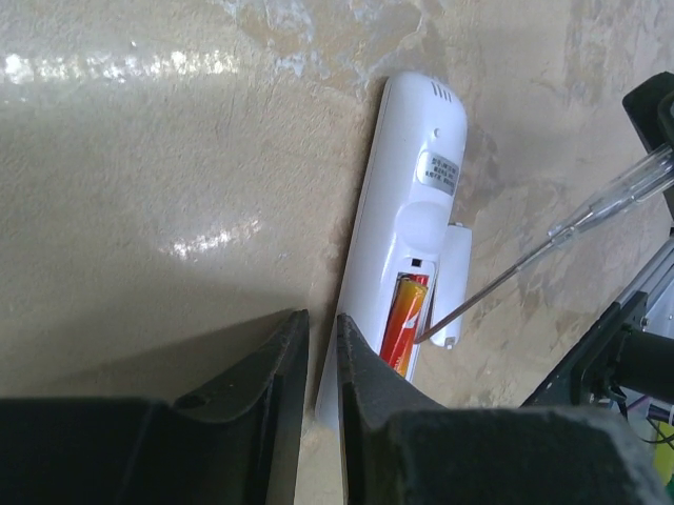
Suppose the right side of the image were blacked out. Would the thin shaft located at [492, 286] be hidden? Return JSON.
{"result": "yes"}
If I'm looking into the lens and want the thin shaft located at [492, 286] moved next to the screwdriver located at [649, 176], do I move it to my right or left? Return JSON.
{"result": "left"}
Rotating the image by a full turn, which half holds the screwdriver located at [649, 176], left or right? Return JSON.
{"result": "right"}
